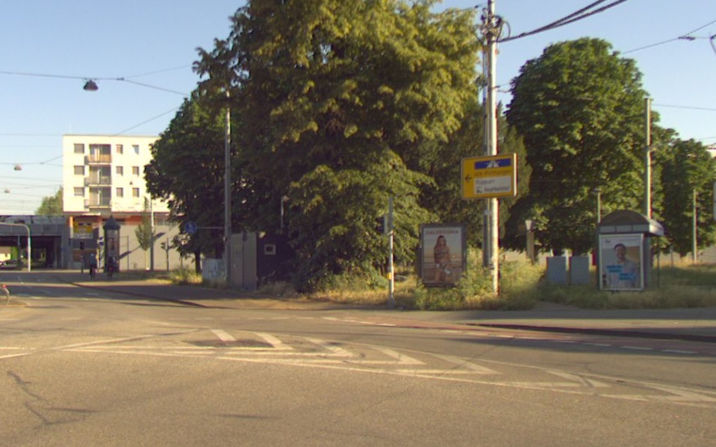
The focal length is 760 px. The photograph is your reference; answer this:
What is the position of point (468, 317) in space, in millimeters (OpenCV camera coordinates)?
(3049, 2609, 22598)

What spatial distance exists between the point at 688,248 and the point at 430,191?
61.6 metres

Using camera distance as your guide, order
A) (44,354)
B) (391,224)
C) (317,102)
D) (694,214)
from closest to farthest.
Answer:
(44,354) → (391,224) → (317,102) → (694,214)

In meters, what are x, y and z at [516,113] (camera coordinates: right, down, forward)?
(8.33, -5.77, 44.02)

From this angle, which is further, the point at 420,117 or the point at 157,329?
the point at 420,117

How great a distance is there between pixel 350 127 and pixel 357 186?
8.12ft

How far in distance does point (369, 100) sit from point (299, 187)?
12.7ft

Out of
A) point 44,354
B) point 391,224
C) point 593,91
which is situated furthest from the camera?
point 593,91

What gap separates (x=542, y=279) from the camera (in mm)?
24830

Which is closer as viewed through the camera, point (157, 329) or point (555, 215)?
point (157, 329)

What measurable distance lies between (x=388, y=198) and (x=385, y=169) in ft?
6.49

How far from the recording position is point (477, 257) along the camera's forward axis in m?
24.7

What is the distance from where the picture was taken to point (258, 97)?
97.3 ft

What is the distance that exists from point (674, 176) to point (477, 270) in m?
69.0

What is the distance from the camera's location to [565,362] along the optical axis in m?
11.8

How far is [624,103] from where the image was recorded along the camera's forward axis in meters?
43.9

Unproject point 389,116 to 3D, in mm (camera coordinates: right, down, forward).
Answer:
(998, -3642, 27373)

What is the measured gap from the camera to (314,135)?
29.3m

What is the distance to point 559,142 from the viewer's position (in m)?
42.2

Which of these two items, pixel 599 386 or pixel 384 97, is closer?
pixel 599 386

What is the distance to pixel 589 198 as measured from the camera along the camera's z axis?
45.6m

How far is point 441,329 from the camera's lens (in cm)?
1920

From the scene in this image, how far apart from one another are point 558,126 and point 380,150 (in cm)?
1717
